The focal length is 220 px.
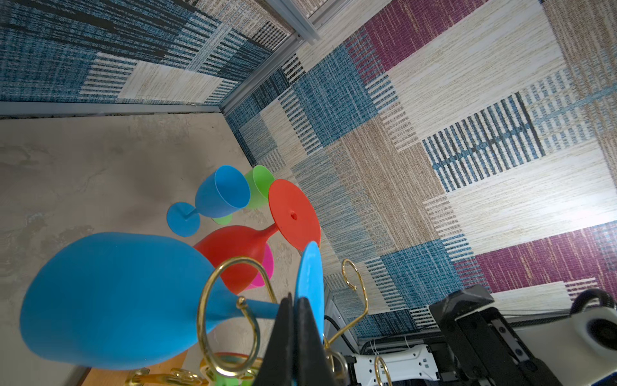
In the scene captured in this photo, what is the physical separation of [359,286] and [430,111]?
1.974ft

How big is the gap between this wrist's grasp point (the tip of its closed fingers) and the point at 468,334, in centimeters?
27.8

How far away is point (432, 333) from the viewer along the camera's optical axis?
759 mm

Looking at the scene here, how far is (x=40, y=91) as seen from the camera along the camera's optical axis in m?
0.361

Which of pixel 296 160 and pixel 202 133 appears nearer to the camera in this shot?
pixel 202 133

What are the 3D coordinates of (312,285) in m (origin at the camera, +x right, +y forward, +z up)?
(0.009, 0.122, -0.052)

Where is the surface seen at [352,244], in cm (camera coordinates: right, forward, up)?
(20.0, 77.6, -19.3)

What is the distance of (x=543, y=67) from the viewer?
1.556 feet

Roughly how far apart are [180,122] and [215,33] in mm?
230

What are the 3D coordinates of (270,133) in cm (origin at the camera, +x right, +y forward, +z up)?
(-9.4, 77.5, 17.9)

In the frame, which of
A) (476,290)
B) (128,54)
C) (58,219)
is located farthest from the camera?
(128,54)

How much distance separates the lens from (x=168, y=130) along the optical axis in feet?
1.777

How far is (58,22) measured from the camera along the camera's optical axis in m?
0.295

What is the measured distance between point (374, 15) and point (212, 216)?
2.024 ft

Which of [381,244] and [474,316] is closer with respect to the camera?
[474,316]

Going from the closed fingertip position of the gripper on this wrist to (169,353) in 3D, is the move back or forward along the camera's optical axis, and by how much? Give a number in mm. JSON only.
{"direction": "forward", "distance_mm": 25}

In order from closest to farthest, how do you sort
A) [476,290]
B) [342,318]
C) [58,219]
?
1. [476,290]
2. [58,219]
3. [342,318]

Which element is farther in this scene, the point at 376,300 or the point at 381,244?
the point at 376,300

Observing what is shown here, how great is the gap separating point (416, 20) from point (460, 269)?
2.199 feet

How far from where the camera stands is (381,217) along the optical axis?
70.9 cm

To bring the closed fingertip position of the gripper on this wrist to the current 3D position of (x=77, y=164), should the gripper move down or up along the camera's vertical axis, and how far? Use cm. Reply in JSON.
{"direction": "up", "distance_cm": 8.5}

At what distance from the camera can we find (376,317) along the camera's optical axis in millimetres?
828

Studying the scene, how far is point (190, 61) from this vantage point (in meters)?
0.507

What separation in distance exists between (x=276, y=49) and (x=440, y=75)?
1.519 ft

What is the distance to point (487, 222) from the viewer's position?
0.600 meters

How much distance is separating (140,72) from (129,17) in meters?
0.126

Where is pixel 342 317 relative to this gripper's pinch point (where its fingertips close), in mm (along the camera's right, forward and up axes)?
(190, 785, -449)
